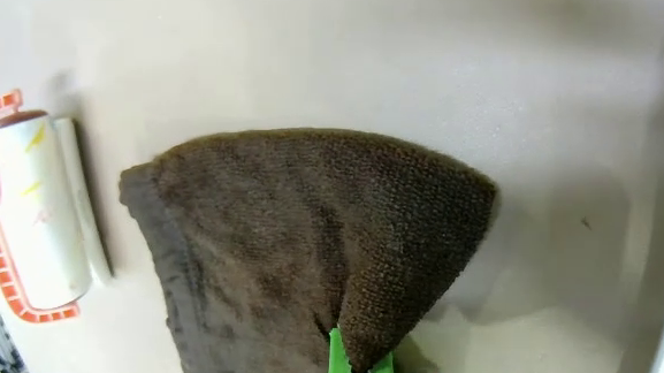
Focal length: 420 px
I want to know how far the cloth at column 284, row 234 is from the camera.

~15.3 centimetres

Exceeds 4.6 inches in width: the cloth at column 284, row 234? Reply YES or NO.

NO

